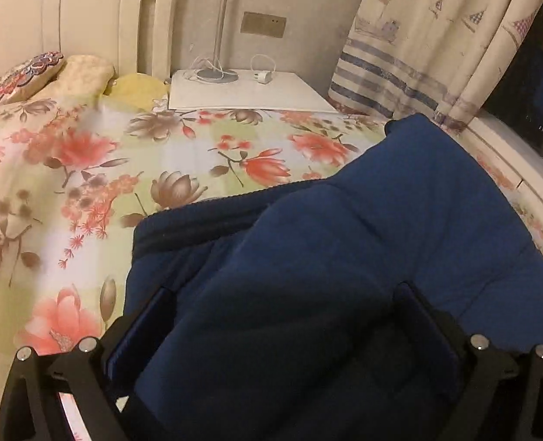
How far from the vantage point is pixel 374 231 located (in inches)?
5.67

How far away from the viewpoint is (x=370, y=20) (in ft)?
2.240

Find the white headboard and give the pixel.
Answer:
[44,14]

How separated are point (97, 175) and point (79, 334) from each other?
156 millimetres

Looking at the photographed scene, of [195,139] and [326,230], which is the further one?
[195,139]

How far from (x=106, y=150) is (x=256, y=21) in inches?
36.54

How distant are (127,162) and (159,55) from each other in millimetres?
820

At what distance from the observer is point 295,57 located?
3.308 feet

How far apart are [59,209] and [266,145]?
9.42 inches

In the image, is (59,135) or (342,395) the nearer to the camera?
(342,395)

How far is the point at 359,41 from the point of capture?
2.455 ft

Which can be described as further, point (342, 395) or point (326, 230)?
point (326, 230)

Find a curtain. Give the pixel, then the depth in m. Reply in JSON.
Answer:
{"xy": [448, 14], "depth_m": 0.462}

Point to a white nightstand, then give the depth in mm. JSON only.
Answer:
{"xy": [248, 94], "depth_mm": 802}

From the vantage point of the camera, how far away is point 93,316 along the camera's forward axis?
0.446 ft

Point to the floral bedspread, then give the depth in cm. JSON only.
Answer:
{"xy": [66, 170], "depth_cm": 20.8}

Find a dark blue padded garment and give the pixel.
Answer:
[392, 231]

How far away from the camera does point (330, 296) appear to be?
119mm

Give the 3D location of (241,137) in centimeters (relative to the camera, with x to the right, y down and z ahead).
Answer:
(-3.7, -10.2, 31.8)

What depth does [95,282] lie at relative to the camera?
151 millimetres

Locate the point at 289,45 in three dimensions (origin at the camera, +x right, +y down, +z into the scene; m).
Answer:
(0.071, -0.739, 0.958)

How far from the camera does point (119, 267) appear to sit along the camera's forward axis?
0.538ft
